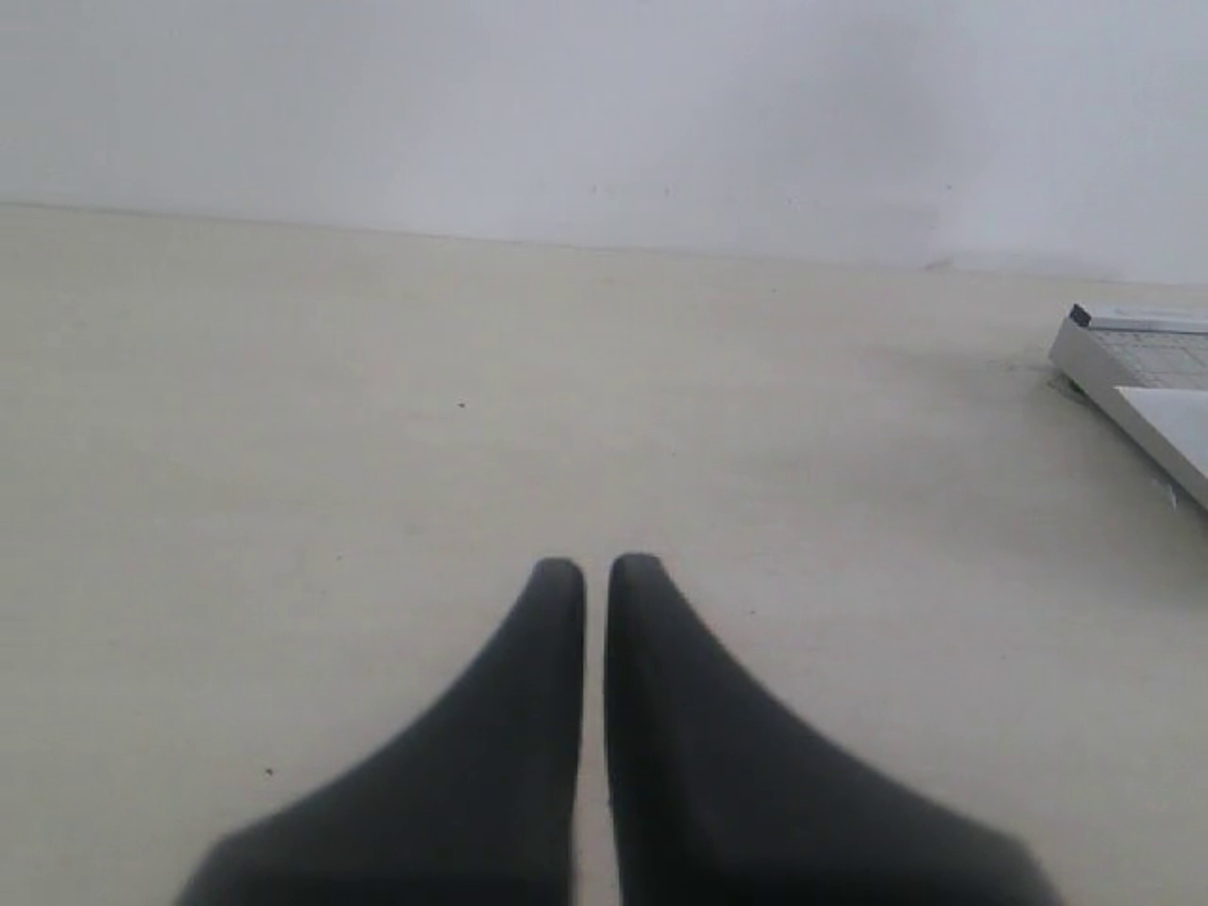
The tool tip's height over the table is 0.175 meters.
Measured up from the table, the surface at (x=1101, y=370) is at 0.026 meters.
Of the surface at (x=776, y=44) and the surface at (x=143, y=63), the surface at (x=776, y=44) is higher.
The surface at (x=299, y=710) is 0.000 meters above the table.
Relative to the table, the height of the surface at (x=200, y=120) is 0.071 meters.
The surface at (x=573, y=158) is 0.066 meters above the table.
